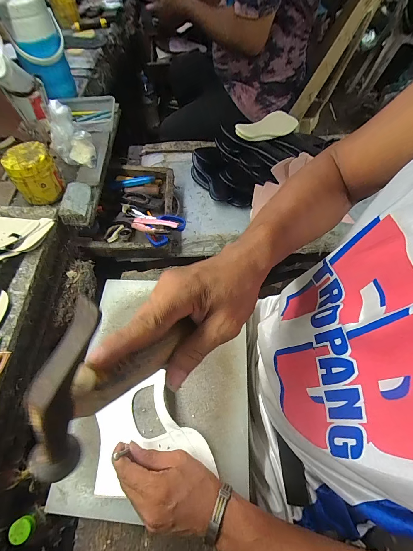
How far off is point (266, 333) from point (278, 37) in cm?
96.1

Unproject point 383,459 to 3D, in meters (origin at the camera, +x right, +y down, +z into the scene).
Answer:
(0.148, 0.156, 0.226)

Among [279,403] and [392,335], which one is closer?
[392,335]

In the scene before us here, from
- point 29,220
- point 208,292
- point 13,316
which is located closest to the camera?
point 208,292

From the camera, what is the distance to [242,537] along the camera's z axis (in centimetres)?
27.2

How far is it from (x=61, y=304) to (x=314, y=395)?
47.2cm

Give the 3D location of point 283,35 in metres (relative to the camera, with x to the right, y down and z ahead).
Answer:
(0.231, -0.735, 0.923)

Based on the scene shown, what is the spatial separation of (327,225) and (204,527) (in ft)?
1.309

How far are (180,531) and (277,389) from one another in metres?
0.200

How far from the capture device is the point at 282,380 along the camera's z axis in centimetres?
35.2

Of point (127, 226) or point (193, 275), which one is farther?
point (127, 226)

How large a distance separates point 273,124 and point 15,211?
0.704m

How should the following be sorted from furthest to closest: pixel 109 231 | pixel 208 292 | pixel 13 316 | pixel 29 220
1. pixel 109 231
2. pixel 29 220
3. pixel 13 316
4. pixel 208 292

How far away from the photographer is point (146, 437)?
38.0 centimetres

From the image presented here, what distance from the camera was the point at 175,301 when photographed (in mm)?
212

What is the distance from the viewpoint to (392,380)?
0.242 m

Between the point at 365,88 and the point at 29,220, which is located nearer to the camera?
the point at 29,220

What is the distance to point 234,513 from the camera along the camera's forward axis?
0.933 feet

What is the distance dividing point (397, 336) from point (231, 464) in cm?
27.7

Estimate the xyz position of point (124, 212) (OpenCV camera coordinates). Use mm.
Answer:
(-218, -161, 714)

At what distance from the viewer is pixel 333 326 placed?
1.030ft

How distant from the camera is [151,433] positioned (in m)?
0.384

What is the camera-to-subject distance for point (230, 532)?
0.277 m
